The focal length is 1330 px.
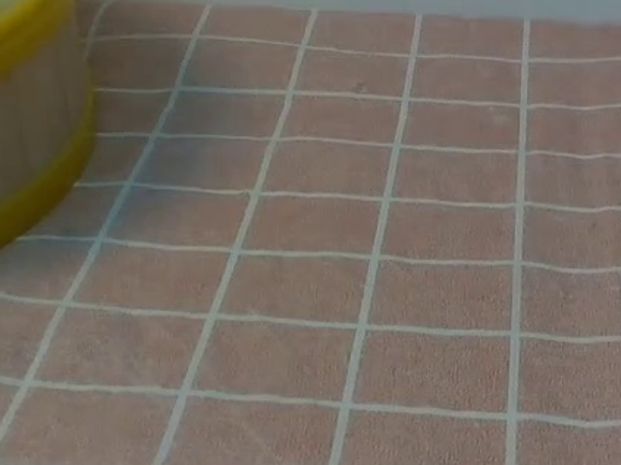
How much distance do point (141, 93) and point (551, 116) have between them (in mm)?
168

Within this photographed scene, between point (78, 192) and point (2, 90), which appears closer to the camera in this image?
point (2, 90)

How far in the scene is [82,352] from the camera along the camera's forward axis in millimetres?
404

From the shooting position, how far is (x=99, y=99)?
1.823ft

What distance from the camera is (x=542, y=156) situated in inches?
19.99

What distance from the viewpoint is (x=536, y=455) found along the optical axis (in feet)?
1.180

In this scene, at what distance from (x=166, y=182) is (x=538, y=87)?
0.551 feet

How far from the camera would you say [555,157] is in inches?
19.99

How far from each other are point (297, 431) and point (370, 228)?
0.367ft

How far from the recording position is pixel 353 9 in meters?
0.639

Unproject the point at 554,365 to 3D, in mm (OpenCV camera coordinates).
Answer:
(73, 40, 394)

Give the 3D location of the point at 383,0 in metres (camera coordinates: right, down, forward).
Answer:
(0.035, -0.109, 0.639)

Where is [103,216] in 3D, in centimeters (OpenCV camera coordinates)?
(-7.3, -0.6, 47.4)

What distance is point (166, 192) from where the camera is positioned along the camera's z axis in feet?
1.603

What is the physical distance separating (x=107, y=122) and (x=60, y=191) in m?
0.060

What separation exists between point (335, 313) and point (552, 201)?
0.343 ft

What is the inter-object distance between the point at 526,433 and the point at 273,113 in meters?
0.217

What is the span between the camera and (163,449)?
0.366 m

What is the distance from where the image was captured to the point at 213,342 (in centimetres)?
40.8
